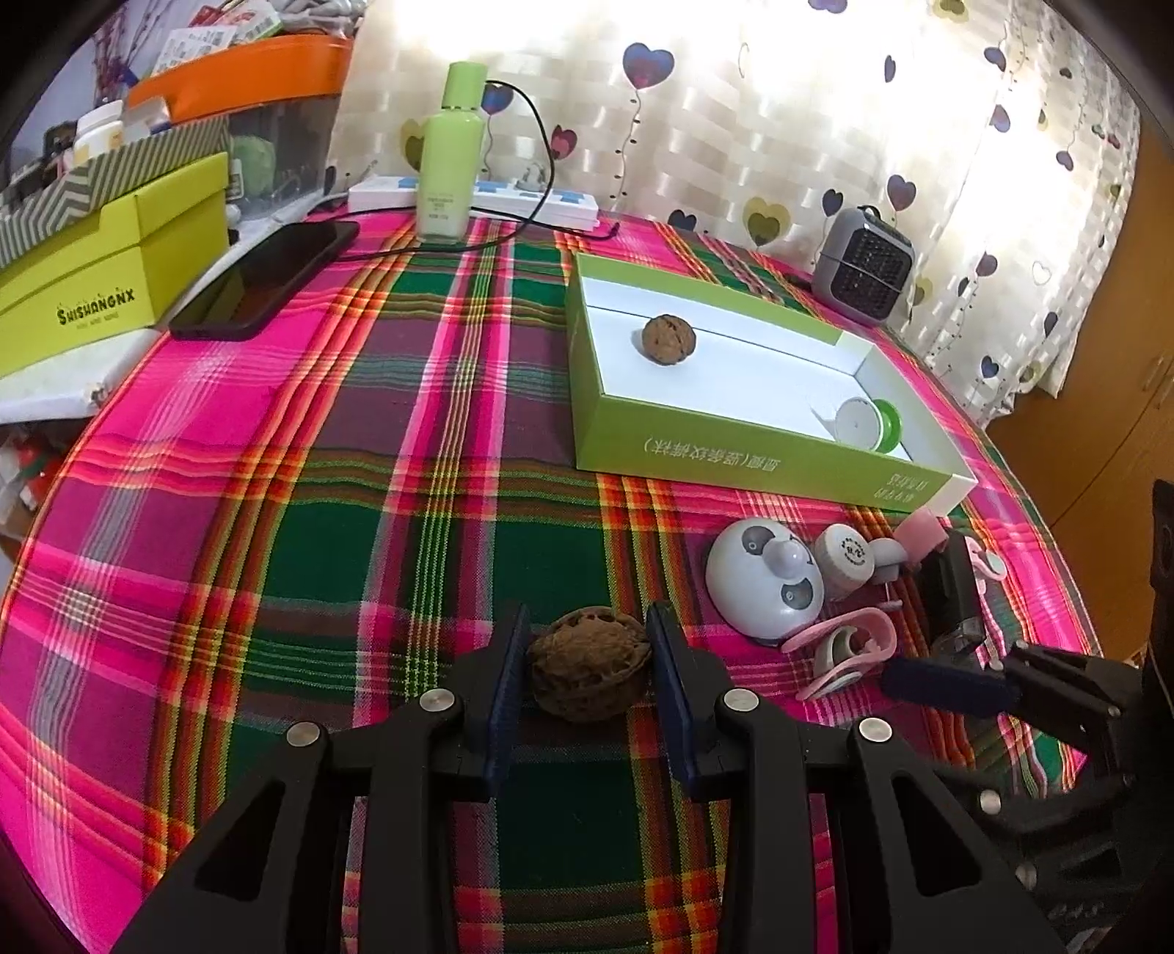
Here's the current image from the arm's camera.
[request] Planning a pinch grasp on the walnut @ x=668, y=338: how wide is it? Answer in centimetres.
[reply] 2.9 cm
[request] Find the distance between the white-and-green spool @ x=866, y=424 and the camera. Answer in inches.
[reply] 8.2 in
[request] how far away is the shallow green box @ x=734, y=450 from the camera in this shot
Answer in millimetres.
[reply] 165 mm
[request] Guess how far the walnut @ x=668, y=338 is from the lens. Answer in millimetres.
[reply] 222 mm
